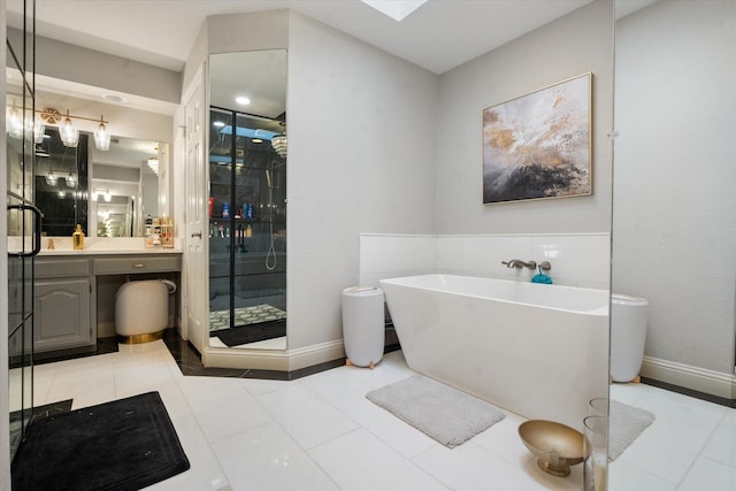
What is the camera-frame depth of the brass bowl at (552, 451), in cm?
148.8
